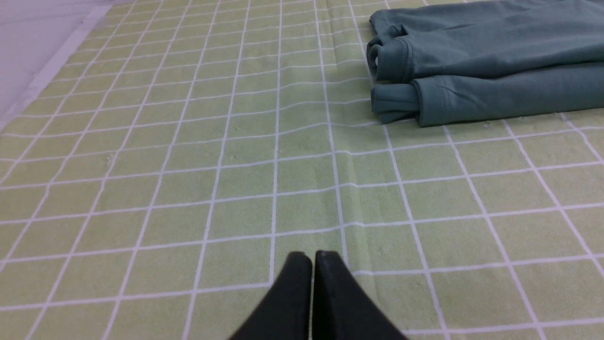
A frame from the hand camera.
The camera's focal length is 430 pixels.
[INFO] how much farther point (x=160, y=82) is than point (x=548, y=200): 18.5 centimetres
[INFO] point (x=406, y=180)-to-point (x=142, y=38) depth gap: 25.6 centimetres
[INFO] depth at point (x=229, y=233): 29.1 centimetres
[INFO] point (x=71, y=250) depth from viewpoint: 29.5 centimetres
[INFO] point (x=291, y=210) z distance from camera: 30.1 centimetres
[INFO] point (x=229, y=233) / point (x=160, y=82) distance: 24.9 centimetres
